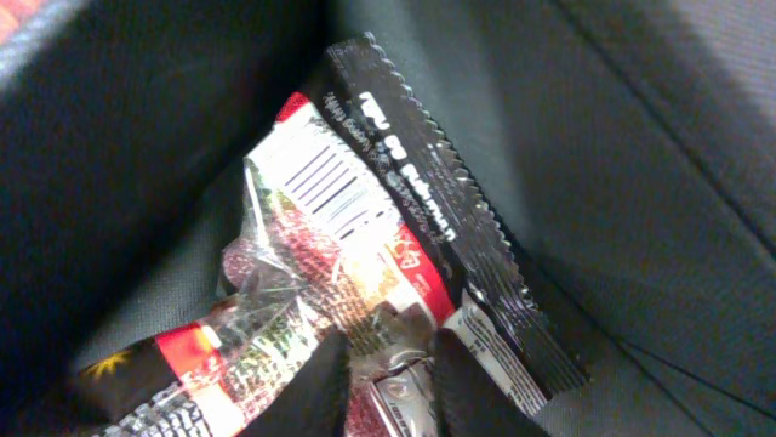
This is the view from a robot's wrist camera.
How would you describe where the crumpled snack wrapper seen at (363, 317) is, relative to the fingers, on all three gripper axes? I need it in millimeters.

Relative to the gripper's fingertips, the crumpled snack wrapper seen at (363, 317) is positioned 5mm left, 10mm up and 4mm forward.

